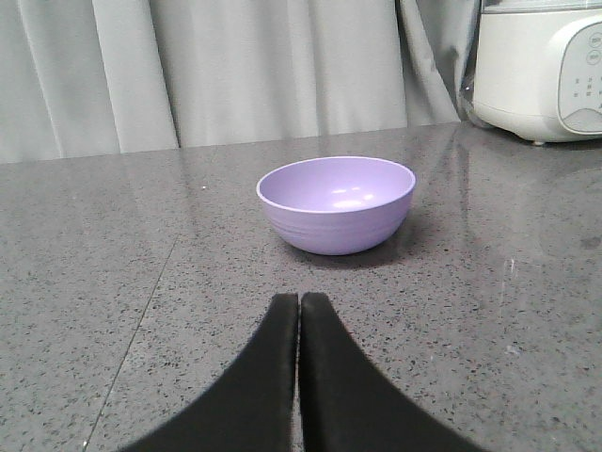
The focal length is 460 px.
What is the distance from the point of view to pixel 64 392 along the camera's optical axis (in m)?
0.275

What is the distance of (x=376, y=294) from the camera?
0.339 meters

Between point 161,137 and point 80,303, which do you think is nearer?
point 80,303

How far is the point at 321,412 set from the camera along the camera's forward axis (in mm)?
69

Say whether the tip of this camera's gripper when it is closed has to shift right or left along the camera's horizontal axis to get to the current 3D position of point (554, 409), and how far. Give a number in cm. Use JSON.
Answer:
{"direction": "right", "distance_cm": 12.6}

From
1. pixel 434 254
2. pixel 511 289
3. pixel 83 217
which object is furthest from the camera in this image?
pixel 83 217

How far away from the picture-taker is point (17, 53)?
71.9 centimetres

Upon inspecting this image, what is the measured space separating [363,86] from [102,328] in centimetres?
56.8

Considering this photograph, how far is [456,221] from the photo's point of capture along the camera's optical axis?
0.437 meters

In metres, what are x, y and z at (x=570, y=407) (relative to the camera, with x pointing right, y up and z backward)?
(0.134, -0.097, -0.235)

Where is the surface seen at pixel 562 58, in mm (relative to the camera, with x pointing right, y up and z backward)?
(299, 175, -541)

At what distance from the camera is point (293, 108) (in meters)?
0.769

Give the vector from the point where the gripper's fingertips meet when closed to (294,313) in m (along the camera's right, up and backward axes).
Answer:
(-0.001, 0.008, 0.016)

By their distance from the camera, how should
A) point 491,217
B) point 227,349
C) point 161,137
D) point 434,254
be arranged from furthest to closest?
point 161,137, point 491,217, point 434,254, point 227,349

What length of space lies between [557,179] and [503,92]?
0.171m

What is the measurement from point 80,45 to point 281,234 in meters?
0.531

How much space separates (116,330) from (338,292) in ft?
0.516

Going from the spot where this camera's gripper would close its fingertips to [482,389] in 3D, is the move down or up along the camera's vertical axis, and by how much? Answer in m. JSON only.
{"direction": "down", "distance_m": 0.064}

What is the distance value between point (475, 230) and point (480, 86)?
35.0 cm

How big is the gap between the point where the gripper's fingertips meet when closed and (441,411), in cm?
15.6

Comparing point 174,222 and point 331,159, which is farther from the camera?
point 174,222

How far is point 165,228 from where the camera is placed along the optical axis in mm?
480

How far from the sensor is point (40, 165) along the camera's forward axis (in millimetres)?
741

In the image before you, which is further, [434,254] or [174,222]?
[174,222]

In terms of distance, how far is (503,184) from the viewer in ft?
1.687

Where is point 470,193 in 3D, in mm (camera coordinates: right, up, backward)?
(179, 19, -496)

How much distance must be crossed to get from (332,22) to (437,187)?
353mm
